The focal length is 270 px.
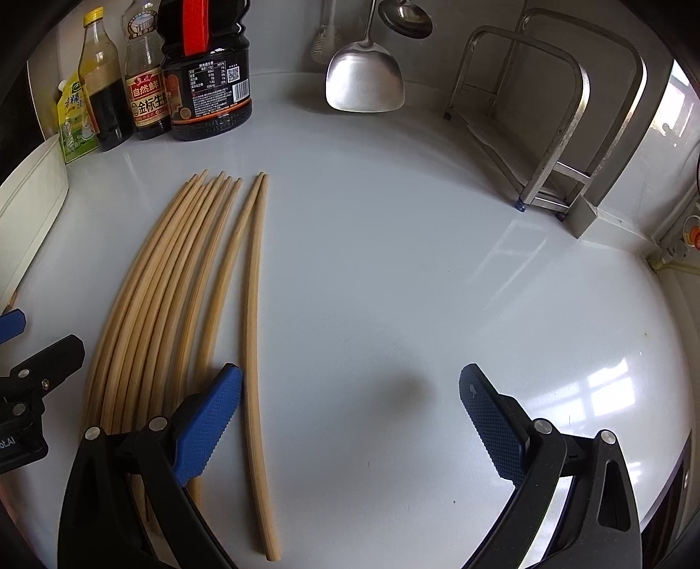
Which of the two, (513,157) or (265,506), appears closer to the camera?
(265,506)

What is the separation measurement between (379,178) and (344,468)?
203 mm

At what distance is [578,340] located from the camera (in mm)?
147

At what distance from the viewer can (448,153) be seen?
25.0 cm

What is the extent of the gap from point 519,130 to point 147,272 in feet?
1.423

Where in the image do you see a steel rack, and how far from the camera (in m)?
(547, 114), 0.207 m

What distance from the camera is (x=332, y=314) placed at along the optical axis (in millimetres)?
137

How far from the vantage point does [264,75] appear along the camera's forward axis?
26.4 centimetres

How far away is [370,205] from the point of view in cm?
18.5

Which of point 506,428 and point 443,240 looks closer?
point 506,428

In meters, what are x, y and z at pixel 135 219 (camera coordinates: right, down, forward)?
(-0.172, -0.062, 0.157)

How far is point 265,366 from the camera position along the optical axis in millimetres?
119

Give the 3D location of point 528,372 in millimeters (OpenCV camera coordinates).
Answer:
(105, 44, 131)

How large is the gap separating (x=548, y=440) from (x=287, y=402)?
0.104m

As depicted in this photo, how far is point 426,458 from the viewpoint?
0.105 m

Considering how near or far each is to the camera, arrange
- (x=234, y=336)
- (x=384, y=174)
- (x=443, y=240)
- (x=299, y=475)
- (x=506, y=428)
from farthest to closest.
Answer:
(x=384, y=174) → (x=443, y=240) → (x=234, y=336) → (x=299, y=475) → (x=506, y=428)

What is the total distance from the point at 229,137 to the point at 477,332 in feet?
0.951

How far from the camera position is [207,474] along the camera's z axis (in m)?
0.088
